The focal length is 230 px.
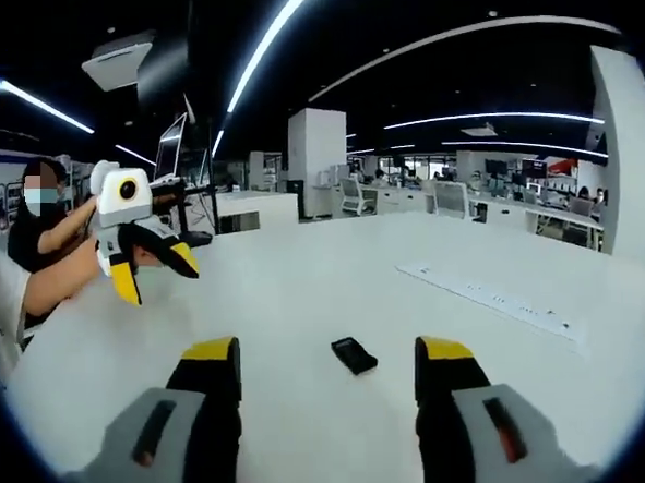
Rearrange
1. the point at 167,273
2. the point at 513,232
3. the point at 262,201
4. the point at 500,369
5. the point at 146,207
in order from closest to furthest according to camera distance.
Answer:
the point at 500,369 < the point at 146,207 < the point at 167,273 < the point at 513,232 < the point at 262,201

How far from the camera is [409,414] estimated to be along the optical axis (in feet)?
0.342

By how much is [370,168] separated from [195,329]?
18.132 ft

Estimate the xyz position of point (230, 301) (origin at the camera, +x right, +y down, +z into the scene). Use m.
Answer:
(-0.111, 0.072, 0.256)

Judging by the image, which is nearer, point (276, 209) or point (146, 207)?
point (146, 207)

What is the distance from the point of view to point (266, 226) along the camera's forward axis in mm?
2117

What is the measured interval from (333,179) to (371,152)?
1779 millimetres

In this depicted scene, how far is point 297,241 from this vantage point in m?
0.512

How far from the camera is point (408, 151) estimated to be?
16.345 ft

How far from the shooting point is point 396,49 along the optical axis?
81.01 inches

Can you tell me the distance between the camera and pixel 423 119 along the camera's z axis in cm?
428.0

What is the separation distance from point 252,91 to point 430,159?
4240 mm

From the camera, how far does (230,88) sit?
3206mm

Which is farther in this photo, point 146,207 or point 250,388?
point 146,207

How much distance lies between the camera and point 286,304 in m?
0.250

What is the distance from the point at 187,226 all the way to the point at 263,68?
3274 millimetres

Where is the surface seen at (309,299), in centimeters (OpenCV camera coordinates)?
(-1.5, 6.7, 26.0)

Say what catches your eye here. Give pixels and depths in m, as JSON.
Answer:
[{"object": "black buckle", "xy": [355, 355], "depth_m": 0.160}]
